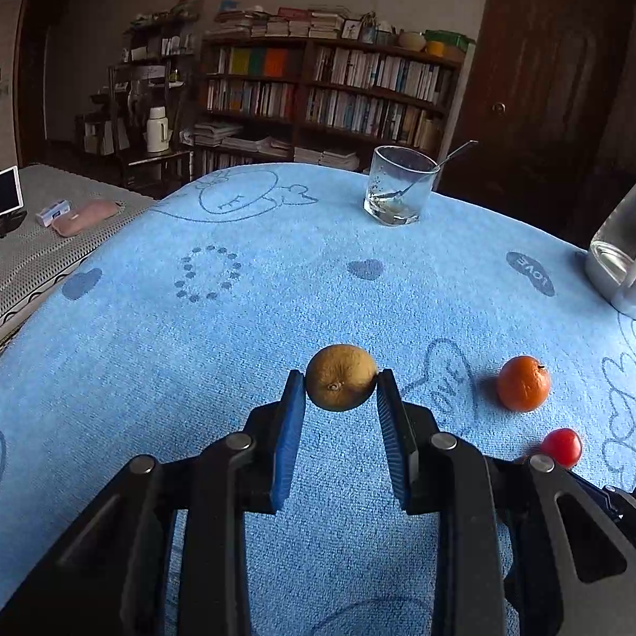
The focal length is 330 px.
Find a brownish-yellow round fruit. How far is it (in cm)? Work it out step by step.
Position in the image: (339, 373)
Opposite edges: (334, 411), (346, 344)
Apparent size = sqrt((346 - 334)**2 + (411 - 344)**2) = 68 px
Physical size ~ 2.5 cm
Distance from the camera = focal length * physical size / apparent size = 330 * 2.5 / 68 = 12.1 cm
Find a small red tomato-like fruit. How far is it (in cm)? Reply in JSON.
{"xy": [561, 445], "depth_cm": 15.2}
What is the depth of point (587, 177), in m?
1.266
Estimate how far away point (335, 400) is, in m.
0.114
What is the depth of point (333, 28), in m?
1.308
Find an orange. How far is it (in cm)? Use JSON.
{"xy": [522, 380], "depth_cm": 18.1}
